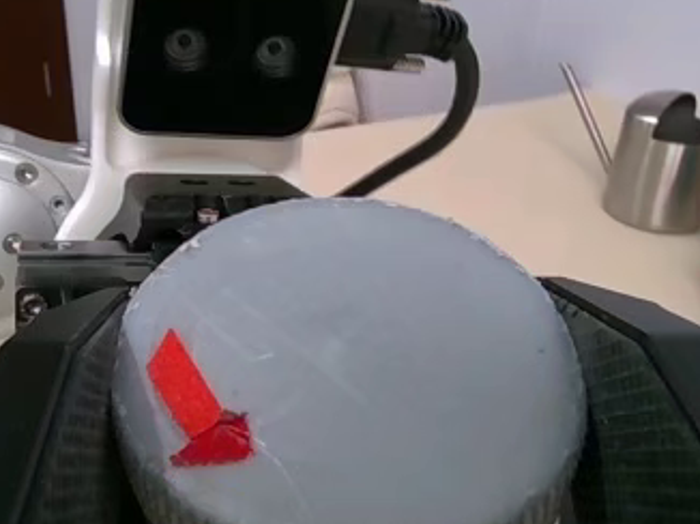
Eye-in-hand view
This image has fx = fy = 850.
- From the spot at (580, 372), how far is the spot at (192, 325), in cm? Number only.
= 4.0
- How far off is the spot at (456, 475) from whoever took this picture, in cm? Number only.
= 7.6
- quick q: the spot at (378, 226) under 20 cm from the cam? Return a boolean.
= true
